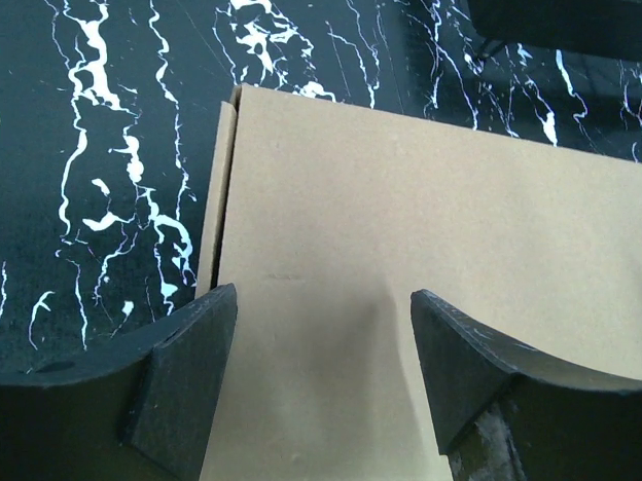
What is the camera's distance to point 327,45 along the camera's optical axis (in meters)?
0.281

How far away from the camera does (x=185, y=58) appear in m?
0.251

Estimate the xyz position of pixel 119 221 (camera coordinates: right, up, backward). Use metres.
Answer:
(-0.107, 0.010, -0.213)

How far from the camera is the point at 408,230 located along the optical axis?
0.594 feet

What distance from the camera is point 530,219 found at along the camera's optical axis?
0.659ft

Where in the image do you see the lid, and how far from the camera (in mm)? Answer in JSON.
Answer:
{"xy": [428, 222], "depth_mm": 185}

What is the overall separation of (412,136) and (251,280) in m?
0.107

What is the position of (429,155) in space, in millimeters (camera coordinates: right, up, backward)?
(54, 42, -197)

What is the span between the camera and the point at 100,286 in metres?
0.202

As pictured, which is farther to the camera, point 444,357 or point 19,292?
point 19,292

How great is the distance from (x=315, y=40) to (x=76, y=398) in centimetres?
27.8

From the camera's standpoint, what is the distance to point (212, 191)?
165 millimetres

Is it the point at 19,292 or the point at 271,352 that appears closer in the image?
the point at 271,352

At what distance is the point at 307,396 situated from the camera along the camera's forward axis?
0.148 meters

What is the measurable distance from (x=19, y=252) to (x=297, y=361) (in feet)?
0.501

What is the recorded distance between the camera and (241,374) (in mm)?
145

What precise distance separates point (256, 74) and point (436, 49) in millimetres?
143

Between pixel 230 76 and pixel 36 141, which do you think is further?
pixel 230 76
